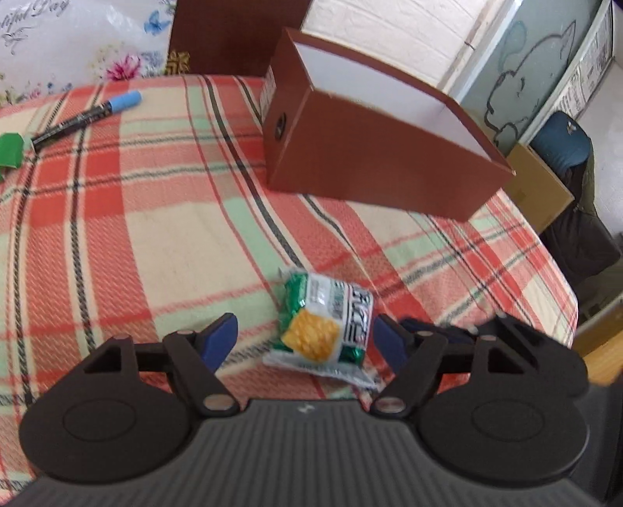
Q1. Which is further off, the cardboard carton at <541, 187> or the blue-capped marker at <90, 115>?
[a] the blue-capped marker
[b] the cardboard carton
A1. [b] the cardboard carton

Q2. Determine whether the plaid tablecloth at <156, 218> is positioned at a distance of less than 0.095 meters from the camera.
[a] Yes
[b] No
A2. [b] No

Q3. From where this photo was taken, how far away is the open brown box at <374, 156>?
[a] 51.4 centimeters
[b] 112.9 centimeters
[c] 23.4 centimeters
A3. [c] 23.4 centimeters

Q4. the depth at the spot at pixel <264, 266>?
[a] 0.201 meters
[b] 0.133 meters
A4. [a] 0.201 meters

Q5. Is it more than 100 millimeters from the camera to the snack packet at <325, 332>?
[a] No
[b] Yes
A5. [b] Yes

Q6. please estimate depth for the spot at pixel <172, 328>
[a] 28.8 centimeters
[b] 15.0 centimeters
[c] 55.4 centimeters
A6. [b] 15.0 centimeters

